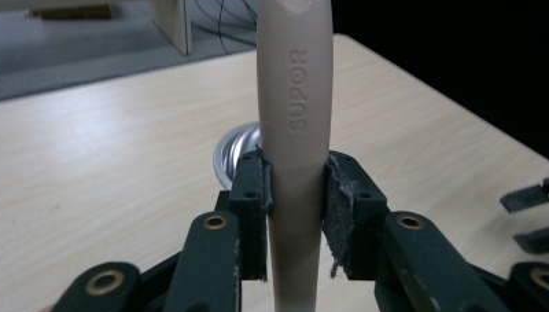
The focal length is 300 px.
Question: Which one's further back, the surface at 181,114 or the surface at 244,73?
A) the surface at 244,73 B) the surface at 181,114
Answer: A) the surface at 244,73

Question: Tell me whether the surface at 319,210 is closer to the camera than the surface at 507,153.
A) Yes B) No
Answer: A) Yes

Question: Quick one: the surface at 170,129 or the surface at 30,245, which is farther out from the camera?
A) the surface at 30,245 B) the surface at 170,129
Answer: B) the surface at 170,129

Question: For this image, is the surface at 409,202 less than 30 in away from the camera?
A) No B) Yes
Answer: B) Yes

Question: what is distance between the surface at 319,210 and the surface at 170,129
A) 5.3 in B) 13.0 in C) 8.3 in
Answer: B) 13.0 in

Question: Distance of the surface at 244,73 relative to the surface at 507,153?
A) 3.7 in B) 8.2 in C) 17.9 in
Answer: C) 17.9 in

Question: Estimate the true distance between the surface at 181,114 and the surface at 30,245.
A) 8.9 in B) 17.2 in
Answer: A) 8.9 in

